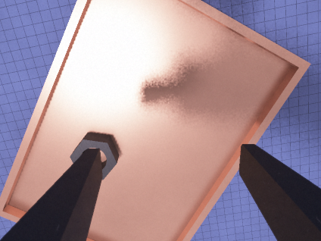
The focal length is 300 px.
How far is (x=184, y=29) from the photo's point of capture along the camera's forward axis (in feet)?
0.863

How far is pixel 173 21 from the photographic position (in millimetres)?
261

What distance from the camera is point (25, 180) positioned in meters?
0.300

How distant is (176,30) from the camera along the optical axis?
263 millimetres

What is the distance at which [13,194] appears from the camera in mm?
305

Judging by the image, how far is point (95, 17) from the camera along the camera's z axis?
0.847ft

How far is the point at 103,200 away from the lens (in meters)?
0.310

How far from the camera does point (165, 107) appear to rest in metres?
0.282

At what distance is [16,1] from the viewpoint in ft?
0.837
